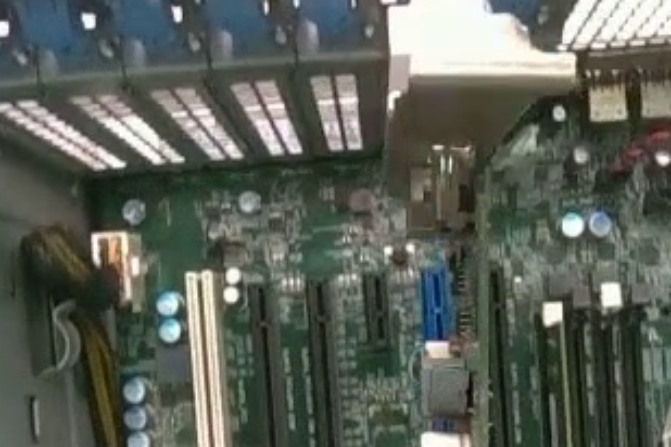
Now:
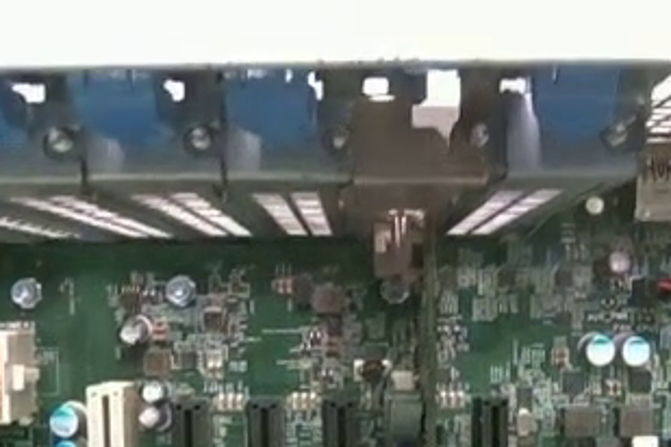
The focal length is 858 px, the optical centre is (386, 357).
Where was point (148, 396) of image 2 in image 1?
[230, 278]
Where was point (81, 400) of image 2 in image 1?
[179, 288]
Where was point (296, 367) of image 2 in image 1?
[340, 256]
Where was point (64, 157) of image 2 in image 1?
[196, 53]
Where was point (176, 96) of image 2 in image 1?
[266, 7]
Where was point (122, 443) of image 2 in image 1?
[213, 314]
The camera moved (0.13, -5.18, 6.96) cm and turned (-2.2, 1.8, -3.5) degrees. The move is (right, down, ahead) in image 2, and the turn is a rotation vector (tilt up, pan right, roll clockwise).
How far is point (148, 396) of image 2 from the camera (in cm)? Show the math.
Match in image 1: (230, 278)
Lens distortion: small
With the camera's turn undone = (230, 278) rotated by (2.2, -1.8, 3.5) degrees = (207, 234)
Parallax in y = 234 - 396 = -162 px
Pixels from centre = 234 - 357 = -123 px
Depth = (focal length × move down - pixels from centre × move ahead) / parallax = (858 × (-5.18) - (-123) × 6.96) / (-162) = (-4444.44 - (-856.08)) / (-162) = -3588.36 / (-162) = 22.2 cm
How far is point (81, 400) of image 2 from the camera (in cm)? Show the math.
Match in image 1: (179, 288)
Lens distortion: small
With the camera's turn undone = (179, 288) rotated by (2.2, -1.8, 3.5) degrees = (155, 241)
Parallax in y = 241 - 400 = -159 px
Pixels from centre = 241 - 357 = -116 px
Depth = (focal length × move down - pixels from centre × move ahead) / parallax = (858 × (-5.18) - (-116) × 6.96) / (-159) = (-4444.44 - (-807.36)) / (-159) = -3637.08 / (-159) = 22.9 cm
